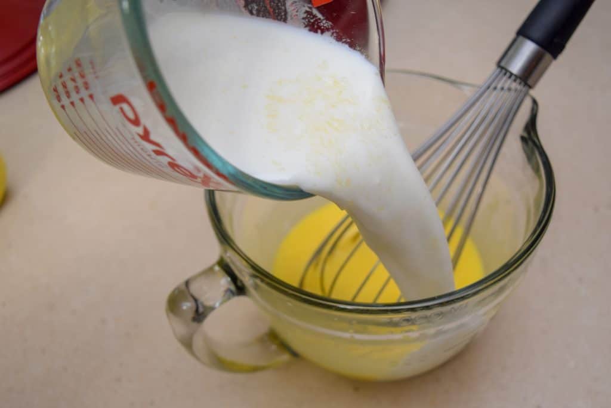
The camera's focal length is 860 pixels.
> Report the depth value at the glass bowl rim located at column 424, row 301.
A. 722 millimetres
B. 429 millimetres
B
